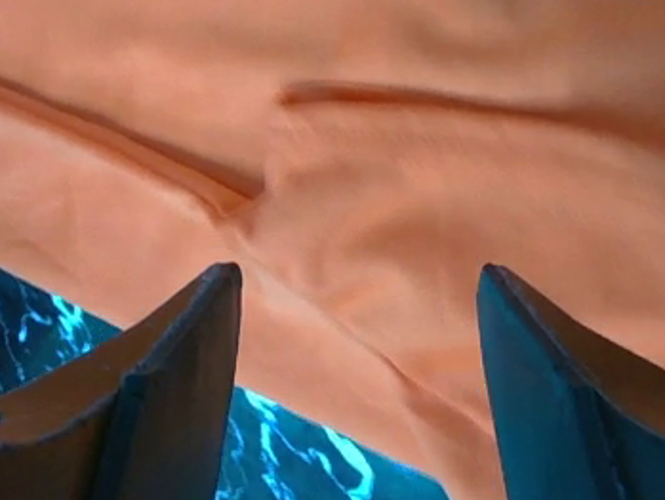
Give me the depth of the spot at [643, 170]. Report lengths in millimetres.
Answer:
158
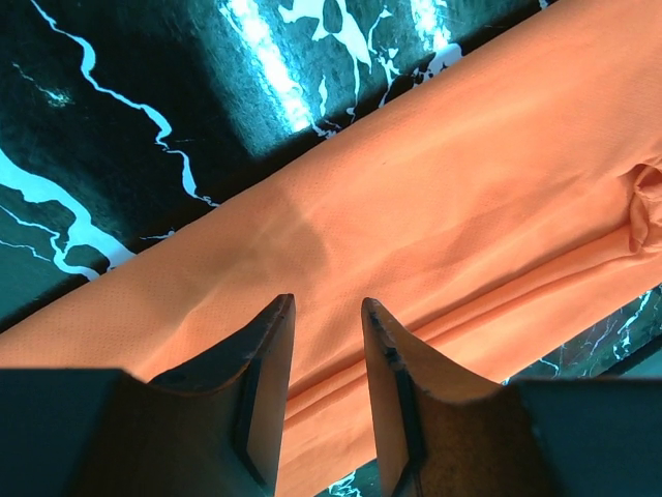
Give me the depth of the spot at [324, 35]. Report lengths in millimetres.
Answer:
119
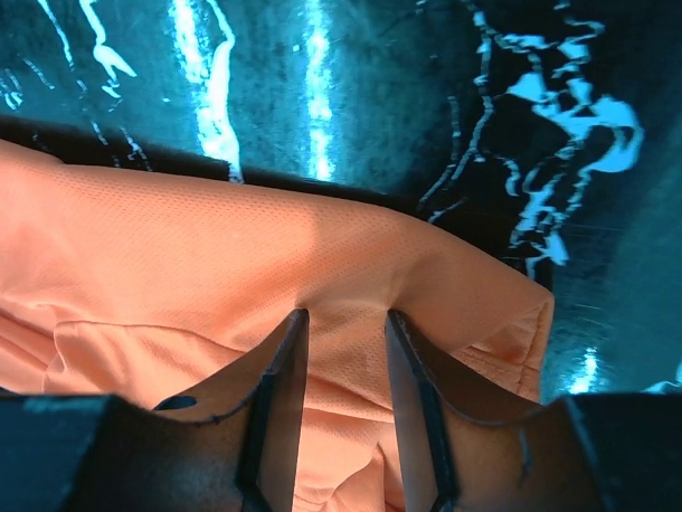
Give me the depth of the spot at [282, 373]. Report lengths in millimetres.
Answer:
94
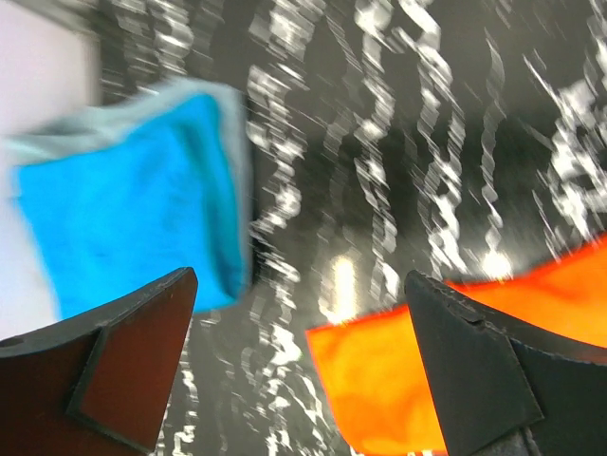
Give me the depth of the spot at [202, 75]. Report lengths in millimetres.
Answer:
402
